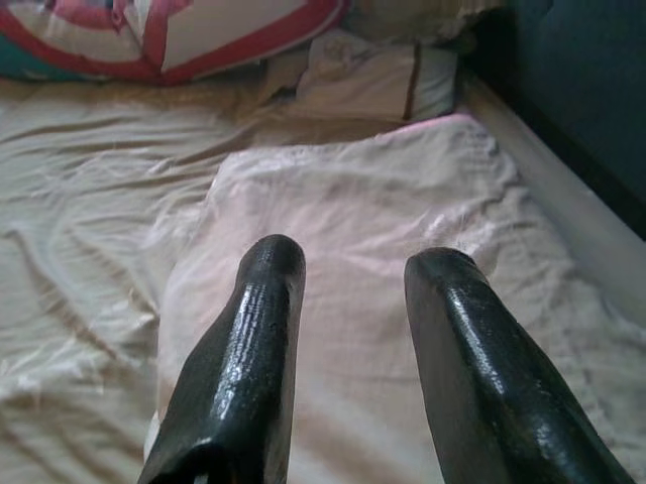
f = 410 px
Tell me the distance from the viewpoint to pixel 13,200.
Somewhere near 61.3 cm.

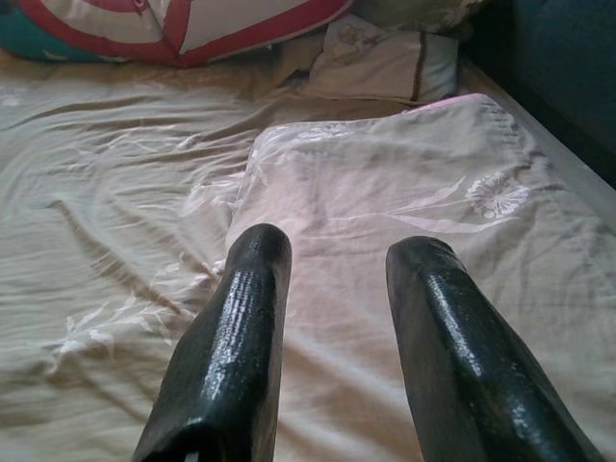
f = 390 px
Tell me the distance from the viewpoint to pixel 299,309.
Somewhere near 31.7 cm.

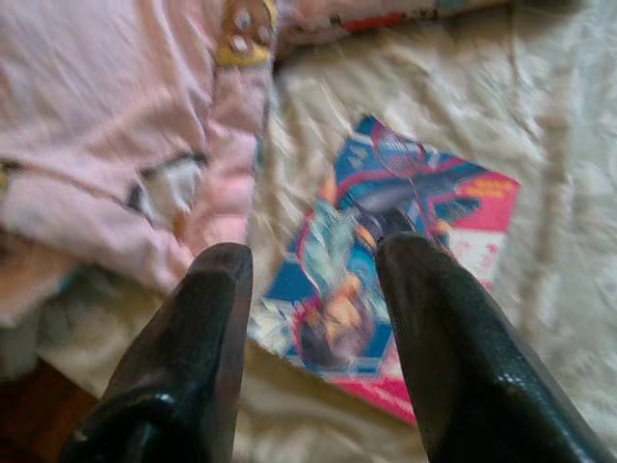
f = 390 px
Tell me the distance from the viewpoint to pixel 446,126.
Somewhere near 34.4 cm.

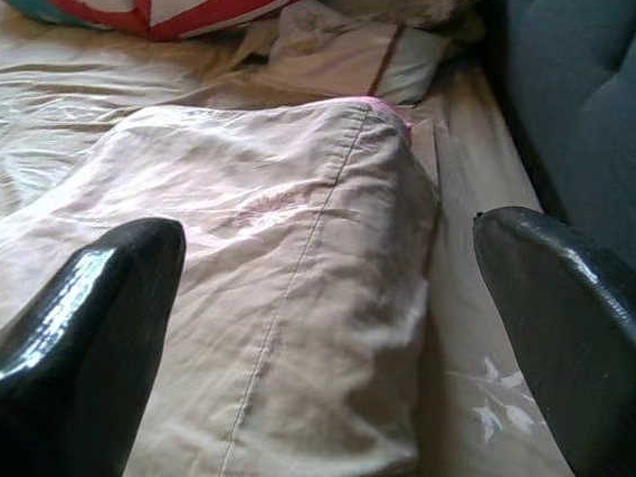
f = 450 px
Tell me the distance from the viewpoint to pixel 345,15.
Somewhere near 74.3 cm.

